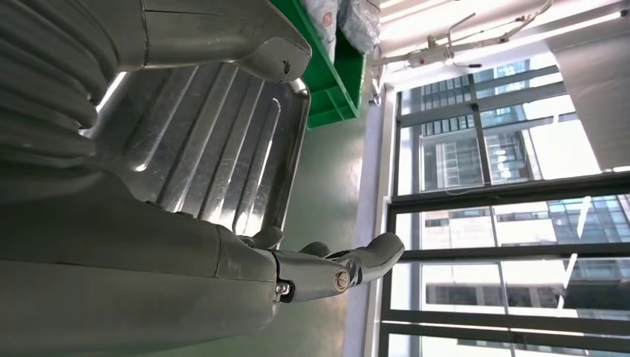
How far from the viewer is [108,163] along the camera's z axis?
0.219 meters

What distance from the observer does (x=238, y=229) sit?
31.9 cm

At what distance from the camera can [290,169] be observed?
40.6 cm

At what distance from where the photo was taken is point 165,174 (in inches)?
10.09

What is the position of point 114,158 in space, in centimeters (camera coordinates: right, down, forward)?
(-14.0, -1.7, 22.2)

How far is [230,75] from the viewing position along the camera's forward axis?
34.6cm

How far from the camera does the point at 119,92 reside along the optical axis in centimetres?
23.2

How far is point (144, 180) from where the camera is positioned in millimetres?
240

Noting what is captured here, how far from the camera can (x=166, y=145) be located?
0.860ft

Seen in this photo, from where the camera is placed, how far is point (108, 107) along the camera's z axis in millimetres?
223
